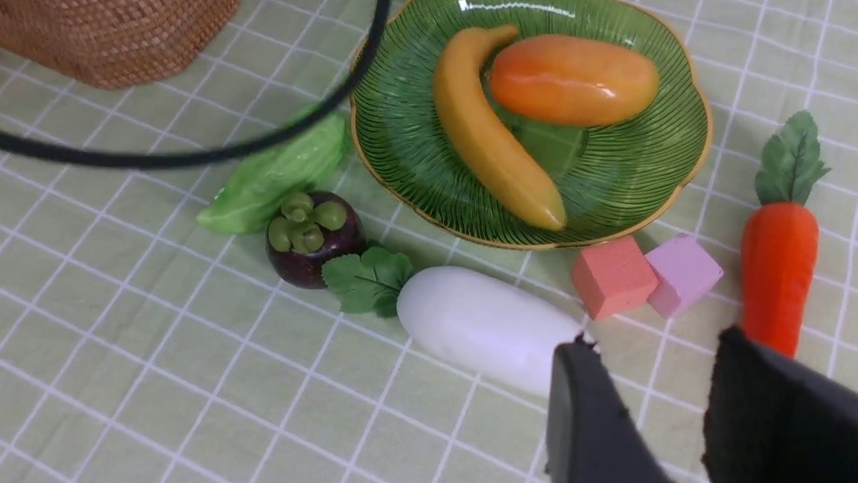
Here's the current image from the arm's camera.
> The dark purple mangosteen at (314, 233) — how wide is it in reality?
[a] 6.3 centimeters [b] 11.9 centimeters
[a]
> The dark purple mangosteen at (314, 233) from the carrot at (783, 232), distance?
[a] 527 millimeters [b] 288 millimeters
[b]
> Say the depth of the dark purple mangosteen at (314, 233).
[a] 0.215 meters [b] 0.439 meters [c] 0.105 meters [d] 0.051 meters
[b]
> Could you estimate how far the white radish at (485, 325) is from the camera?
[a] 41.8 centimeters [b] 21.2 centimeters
[a]
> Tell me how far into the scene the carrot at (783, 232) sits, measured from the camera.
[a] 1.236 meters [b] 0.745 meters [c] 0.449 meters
[c]
